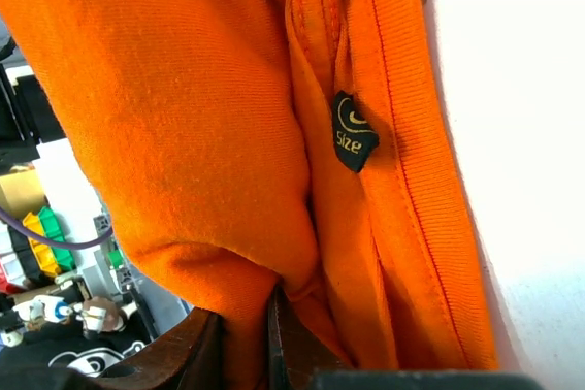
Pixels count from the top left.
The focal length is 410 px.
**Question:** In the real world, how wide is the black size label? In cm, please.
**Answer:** 1.0 cm

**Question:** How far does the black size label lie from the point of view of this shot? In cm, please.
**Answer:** 9.6 cm

